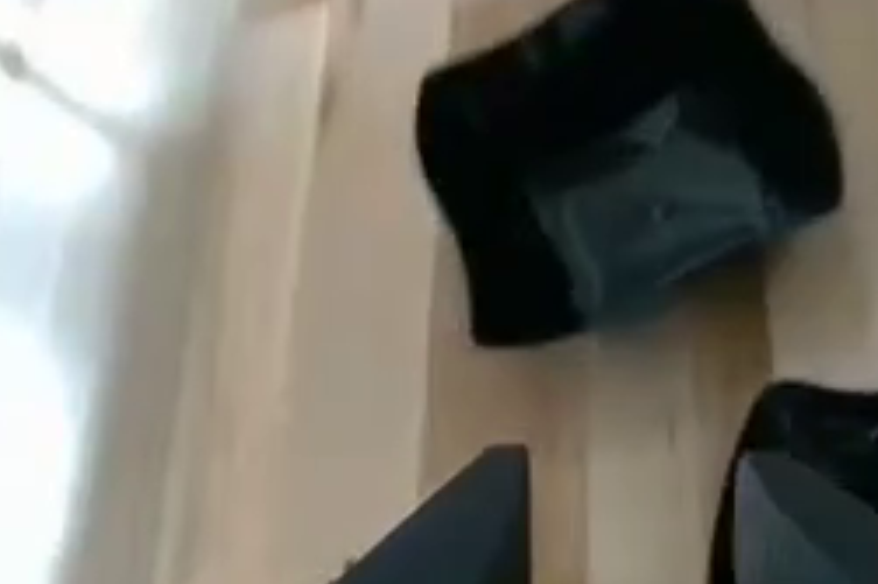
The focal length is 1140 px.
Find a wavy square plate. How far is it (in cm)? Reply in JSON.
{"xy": [624, 201], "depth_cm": 29.2}
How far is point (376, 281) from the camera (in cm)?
31.3
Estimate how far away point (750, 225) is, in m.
0.27
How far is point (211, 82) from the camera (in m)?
0.38
